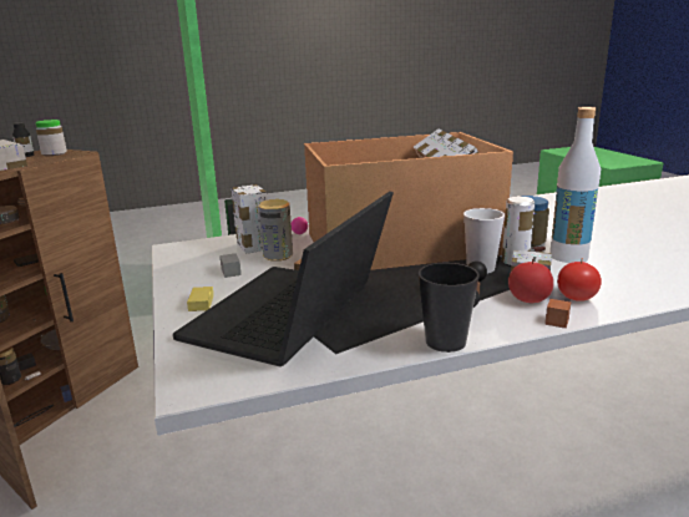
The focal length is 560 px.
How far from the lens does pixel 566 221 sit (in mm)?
1122

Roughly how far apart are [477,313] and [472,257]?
0.178 metres

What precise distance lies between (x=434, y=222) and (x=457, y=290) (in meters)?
0.364

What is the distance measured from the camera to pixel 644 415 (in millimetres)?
1706

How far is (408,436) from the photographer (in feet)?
5.392

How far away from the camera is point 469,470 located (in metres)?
1.512

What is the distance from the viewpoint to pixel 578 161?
1.081 m

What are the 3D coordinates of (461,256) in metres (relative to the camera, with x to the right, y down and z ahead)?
(0.244, -0.005, 1.177)

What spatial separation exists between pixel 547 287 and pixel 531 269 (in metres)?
0.039

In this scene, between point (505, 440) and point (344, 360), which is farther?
point (505, 440)

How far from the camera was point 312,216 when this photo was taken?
1282 mm

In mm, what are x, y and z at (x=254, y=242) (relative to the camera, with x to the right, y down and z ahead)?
(-201, -36, 1252)

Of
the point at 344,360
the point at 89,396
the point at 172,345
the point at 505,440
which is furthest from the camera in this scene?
the point at 89,396

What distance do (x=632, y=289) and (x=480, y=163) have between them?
36.0 centimetres

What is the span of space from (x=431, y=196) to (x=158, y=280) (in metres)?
0.572

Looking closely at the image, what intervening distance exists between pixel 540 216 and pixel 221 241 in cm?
72.6

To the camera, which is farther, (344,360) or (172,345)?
(172,345)

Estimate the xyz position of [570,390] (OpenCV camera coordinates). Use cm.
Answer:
(72.6, 42.5, 183.2)

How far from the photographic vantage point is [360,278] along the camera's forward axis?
3.319ft

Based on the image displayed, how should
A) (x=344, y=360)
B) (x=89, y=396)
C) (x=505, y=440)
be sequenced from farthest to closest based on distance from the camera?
(x=89, y=396)
(x=505, y=440)
(x=344, y=360)

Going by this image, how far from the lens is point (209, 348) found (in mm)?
864

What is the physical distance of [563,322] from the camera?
0.896 metres
